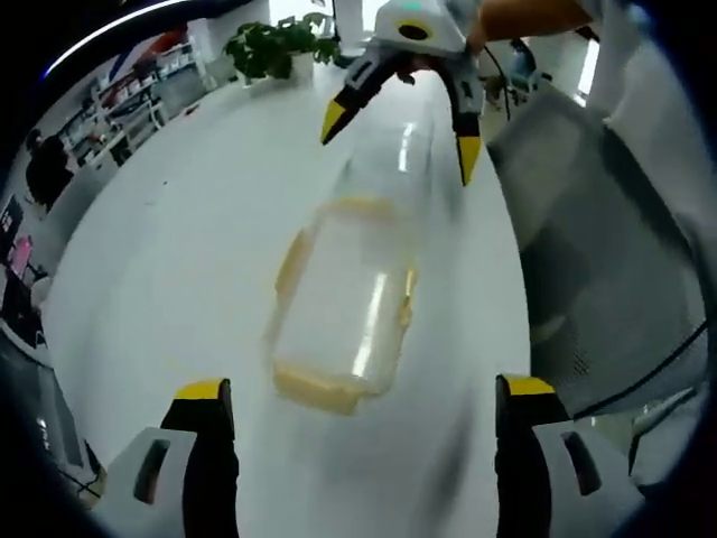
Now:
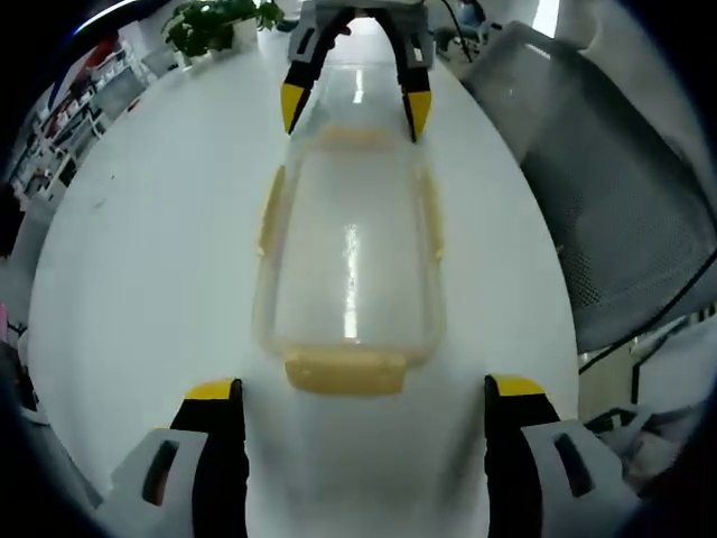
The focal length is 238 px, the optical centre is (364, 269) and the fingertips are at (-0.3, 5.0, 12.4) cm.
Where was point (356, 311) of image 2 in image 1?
[336, 347]
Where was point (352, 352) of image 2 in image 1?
[322, 376]
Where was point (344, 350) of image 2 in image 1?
[316, 374]
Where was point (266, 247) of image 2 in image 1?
[280, 290]
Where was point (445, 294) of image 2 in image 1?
[404, 351]
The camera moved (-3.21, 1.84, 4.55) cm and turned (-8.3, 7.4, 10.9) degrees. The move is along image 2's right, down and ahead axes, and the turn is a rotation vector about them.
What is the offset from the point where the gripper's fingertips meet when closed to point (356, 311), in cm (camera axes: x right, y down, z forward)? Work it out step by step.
Same point in image 1: (336, 347)
Lens distortion: small
Corrected for the turn = (336, 347) rotated by (8.3, -7.4, -10.9) degrees = (318, 318)
Parallax in x = 318 − 356 = -38 px
Pixels from centre = 318 − 364 = -46 px
Depth = (focal length × move right − pixels from centre × move ahead) / parallax = (238 × (-3.21) − (-46) × 4.55) / (-38) = (-763.98 − (-209.3)) / (-38) = -554.68 / (-38) = 14.6 cm
Right of the camera = (x − centre x) × depth / focal length = (356 − 364) × 14.6 / 238 = -0.5 cm
Down from the camera = (y − centre y) × depth / focal length = (311 − 269) × 14.6 / 238 = 2.6 cm
From the fingertips = (right, down, depth) − fingertips = (-0.5, 2.6, 14.6) − (-0.3, 5.0, 12.4) = (-0.2, -2.4, 2.2) cm
Between the fingers? no
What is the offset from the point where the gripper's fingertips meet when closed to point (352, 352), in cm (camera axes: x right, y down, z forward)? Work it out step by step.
Same point in image 1: (322, 376)
Lens distortion: small
Corrected for the turn = (322, 376) rotated by (8.3, -7.4, -10.9) degrees = (310, 348)
Parallax in x = 310 − 352 = -42 px
Pixels from centre = 310 − 364 = -54 px
Depth = (focal length × move right − pixels from centre × move ahead) / parallax = (238 × (-3.21) − (-54) × 4.55) / (-42) = (-763.98 − (-245.7)) / (-42) = -518.28 / (-42) = 12.3 cm
Right of the camera ≈ -0.7 cm
Down from the camera ≈ 4.5 cm
From the fingertips = (right, down, depth) − fingertips = (-0.7, 4.5, 12.3) − (-0.3, 5.0, 12.4) = (-0.4, -0.5, -0.1) cm
Between the fingers? yes
